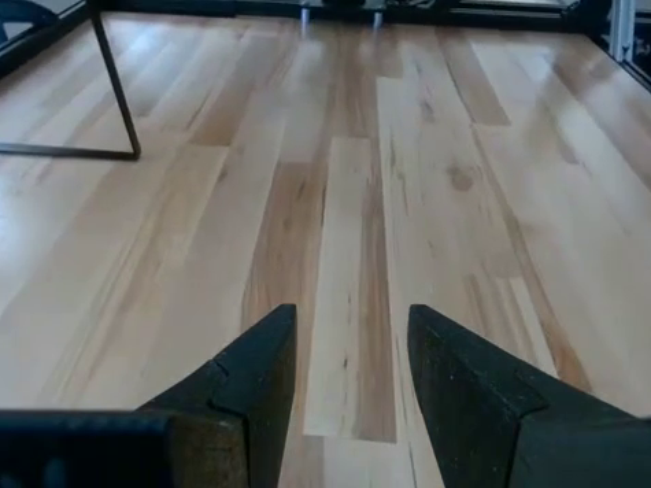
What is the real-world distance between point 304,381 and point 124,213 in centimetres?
18.9

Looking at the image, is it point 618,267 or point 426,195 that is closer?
point 618,267

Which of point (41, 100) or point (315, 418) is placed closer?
point (315, 418)

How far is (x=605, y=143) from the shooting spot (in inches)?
16.75

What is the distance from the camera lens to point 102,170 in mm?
359

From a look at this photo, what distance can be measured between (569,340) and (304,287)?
15.7 centimetres

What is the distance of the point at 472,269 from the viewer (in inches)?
11.56

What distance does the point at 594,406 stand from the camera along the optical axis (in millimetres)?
61

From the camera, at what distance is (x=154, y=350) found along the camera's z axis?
0.781ft

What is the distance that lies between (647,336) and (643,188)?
0.17m

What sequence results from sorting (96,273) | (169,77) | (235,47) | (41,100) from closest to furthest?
(96,273) < (41,100) < (169,77) < (235,47)

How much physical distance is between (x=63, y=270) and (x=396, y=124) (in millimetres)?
314

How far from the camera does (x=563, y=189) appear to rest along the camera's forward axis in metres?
0.36

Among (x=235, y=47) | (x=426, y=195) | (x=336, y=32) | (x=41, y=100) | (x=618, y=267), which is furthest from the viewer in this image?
(x=336, y=32)

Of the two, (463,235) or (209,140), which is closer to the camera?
(463,235)

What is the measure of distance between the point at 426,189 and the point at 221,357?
1.004 feet

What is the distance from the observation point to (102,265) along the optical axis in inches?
11.13

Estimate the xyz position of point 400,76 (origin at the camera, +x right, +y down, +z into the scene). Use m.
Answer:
(0.089, -0.198, 0.526)

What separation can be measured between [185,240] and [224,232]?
27 mm

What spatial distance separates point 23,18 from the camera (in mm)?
566

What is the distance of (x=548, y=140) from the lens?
42.4 cm

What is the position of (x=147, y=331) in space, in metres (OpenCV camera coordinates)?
(-0.100, 0.049, 0.247)

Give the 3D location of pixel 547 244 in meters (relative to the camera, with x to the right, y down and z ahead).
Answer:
(0.157, 0.001, 0.315)
